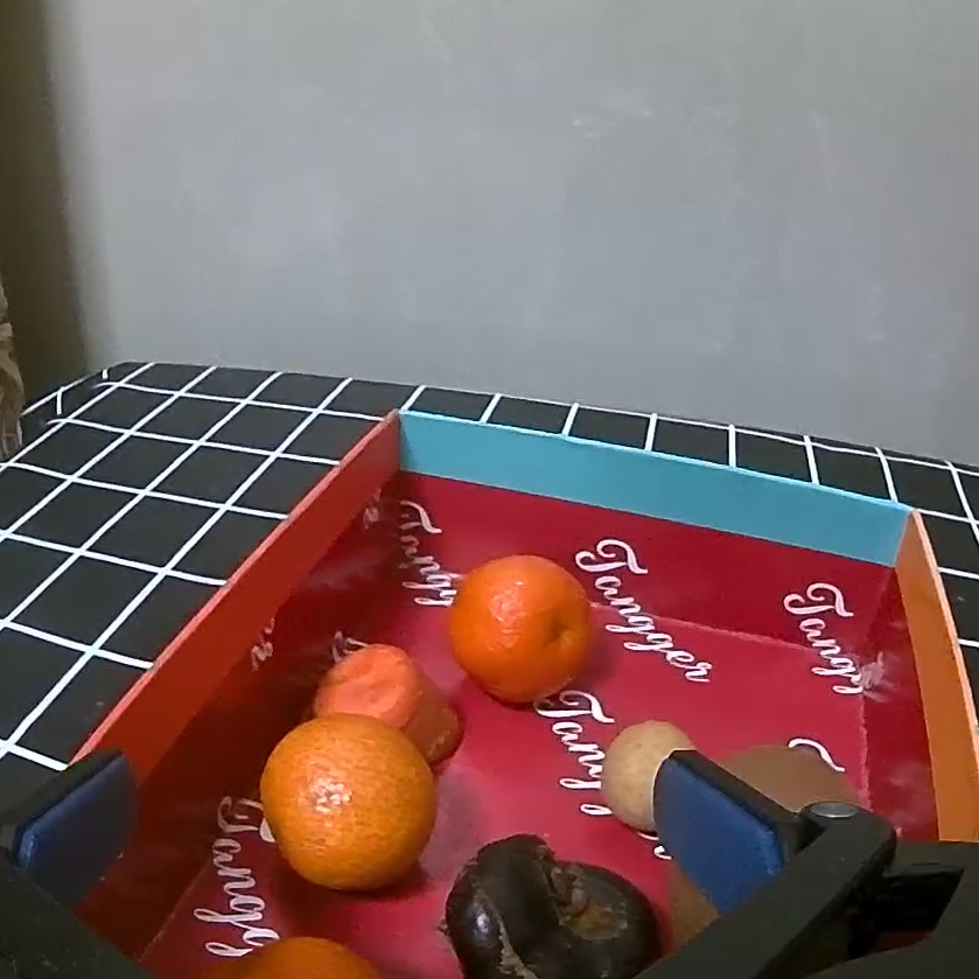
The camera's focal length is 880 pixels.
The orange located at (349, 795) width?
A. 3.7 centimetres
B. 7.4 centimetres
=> A
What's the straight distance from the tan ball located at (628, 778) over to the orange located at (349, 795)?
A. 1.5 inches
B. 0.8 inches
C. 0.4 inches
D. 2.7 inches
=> D
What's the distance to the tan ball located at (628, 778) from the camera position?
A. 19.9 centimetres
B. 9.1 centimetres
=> A
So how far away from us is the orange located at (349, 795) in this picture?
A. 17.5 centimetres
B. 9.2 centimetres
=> A
